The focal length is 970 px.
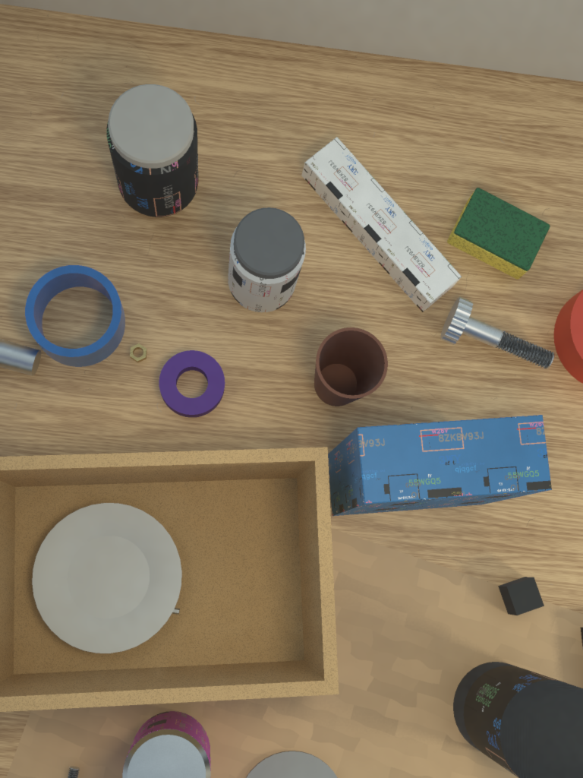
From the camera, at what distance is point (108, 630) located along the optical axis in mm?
922

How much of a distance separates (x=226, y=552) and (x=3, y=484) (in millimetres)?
224

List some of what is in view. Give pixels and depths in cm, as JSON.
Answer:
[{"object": "jar", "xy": [266, 259], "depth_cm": 88.1}, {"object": "cup", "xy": [349, 366], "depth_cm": 99.5}]

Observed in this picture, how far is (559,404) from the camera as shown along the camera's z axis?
101.6cm

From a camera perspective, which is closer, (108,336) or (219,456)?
(219,456)

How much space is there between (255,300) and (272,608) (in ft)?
0.997

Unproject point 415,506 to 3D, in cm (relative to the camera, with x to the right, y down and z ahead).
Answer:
(11.5, 10.9, 89.9)

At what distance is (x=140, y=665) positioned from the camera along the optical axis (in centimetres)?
93.0

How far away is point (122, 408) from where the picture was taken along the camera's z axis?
3.202 ft

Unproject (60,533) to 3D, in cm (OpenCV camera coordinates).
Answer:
(-22.3, 13.9, 93.1)

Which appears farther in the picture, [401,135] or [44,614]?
[401,135]

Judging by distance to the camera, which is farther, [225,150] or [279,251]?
[225,150]

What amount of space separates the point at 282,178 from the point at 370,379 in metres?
0.249

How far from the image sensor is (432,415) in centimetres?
100.2

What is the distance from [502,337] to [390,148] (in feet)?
0.795

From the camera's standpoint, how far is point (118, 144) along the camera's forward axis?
880 millimetres

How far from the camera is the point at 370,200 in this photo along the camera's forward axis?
998 mm

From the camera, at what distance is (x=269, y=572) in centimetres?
95.6
